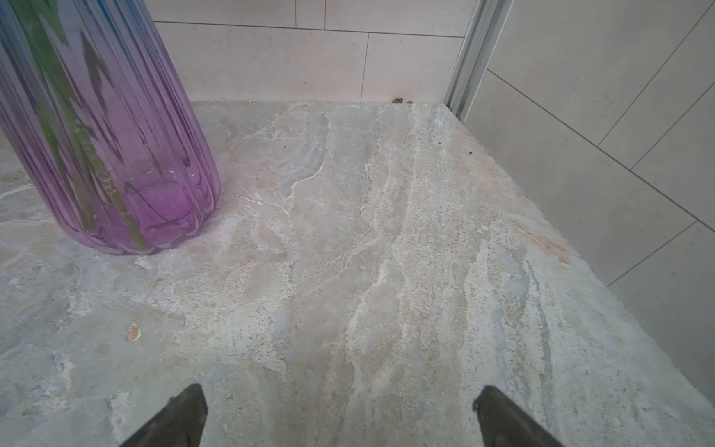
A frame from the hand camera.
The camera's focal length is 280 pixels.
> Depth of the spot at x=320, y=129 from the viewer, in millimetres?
351 mm
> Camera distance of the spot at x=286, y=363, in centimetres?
16.0 cm
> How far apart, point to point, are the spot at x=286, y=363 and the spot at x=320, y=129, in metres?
0.268 m
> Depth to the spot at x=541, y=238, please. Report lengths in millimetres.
261 mm
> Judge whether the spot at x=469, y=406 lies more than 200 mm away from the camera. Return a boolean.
false
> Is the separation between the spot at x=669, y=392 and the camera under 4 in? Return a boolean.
false
